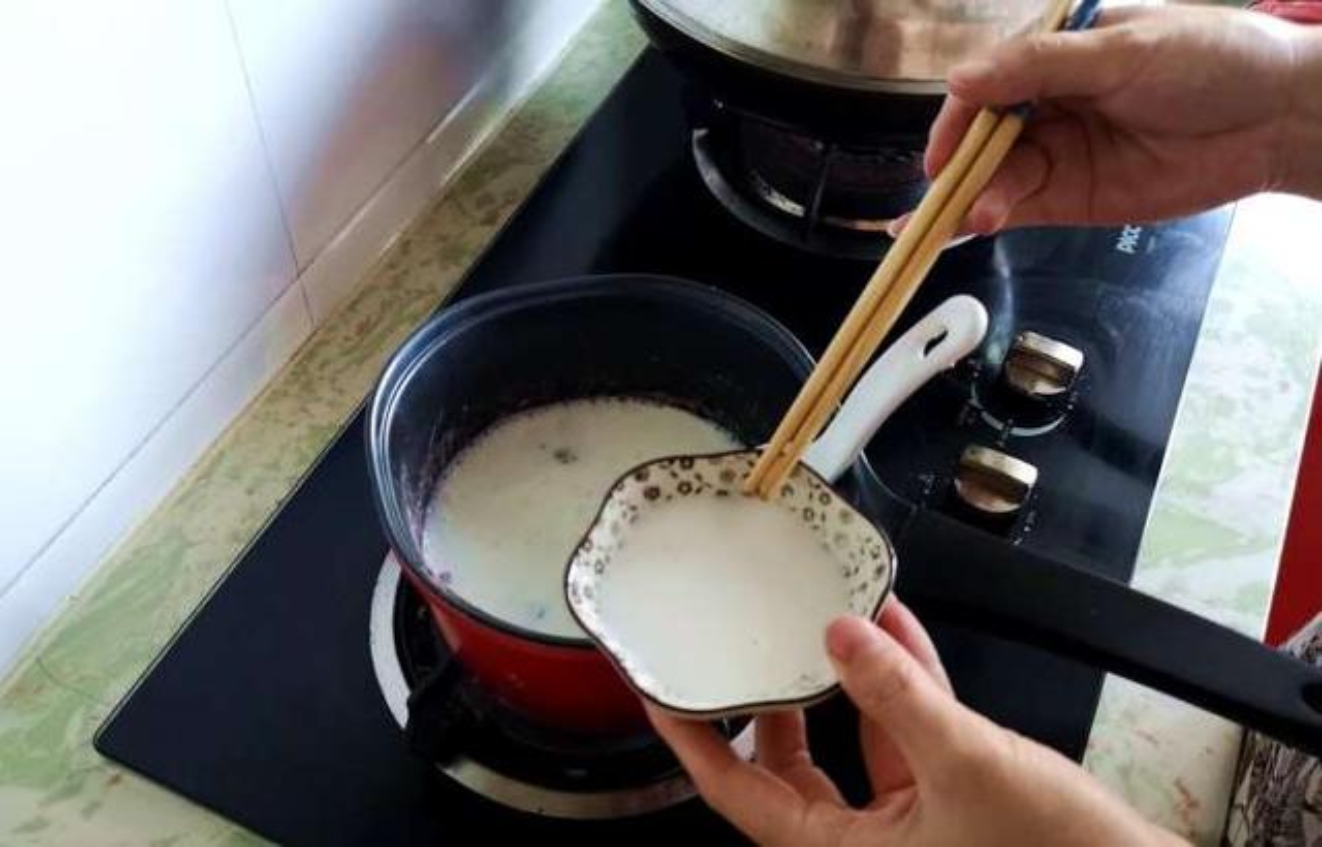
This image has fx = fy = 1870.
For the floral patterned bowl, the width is 109 mm.
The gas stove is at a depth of 766 mm.
